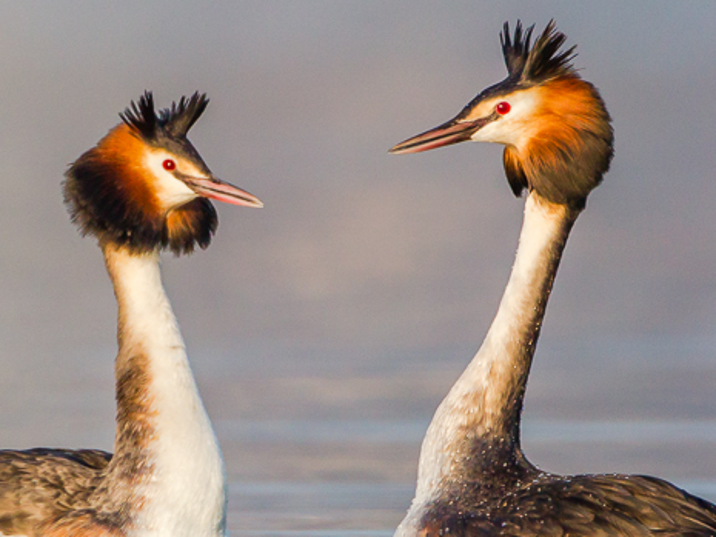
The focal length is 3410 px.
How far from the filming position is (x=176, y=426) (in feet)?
43.8

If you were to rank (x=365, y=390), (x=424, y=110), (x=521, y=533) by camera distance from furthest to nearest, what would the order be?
(x=424, y=110) → (x=365, y=390) → (x=521, y=533)

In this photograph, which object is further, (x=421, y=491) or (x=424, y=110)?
(x=424, y=110)

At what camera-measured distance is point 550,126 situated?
14132mm

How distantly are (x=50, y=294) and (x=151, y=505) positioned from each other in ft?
41.9

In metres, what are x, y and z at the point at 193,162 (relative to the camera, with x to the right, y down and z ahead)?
(-0.66, -0.42, 13.57)

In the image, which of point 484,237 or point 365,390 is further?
point 484,237

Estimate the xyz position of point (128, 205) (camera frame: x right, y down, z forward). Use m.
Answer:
(-0.92, -0.25, 13.72)

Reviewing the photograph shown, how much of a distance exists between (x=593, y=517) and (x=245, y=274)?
14.3m

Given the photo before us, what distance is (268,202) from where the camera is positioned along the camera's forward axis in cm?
3351

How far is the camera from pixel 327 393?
1976 centimetres

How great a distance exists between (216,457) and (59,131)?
29.4 m

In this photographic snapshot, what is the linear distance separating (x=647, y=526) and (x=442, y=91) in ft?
106

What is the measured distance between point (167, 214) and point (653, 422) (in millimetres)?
5164

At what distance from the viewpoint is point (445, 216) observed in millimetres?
32195

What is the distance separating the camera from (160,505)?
13.2m

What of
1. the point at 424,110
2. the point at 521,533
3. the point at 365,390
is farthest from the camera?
the point at 424,110

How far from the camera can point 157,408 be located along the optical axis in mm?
13432

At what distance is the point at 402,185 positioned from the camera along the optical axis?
35510 millimetres

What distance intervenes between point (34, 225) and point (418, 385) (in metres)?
12.4

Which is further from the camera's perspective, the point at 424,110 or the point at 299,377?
the point at 424,110

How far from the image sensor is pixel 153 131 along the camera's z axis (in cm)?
1364

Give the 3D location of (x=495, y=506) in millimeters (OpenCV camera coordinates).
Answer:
(535, 932, 13298)
